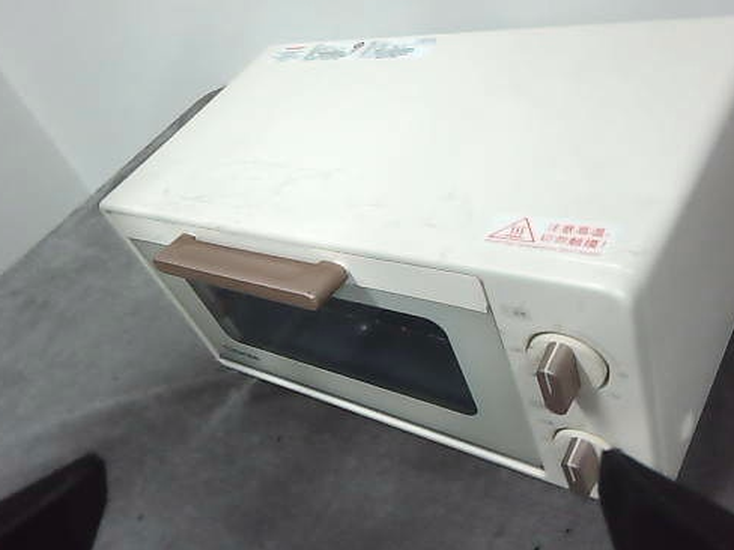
How far apart sideways are the gripper tips and the beige bar handle, and in what direction?
A) 0.041 m right
B) 0.041 m left
B
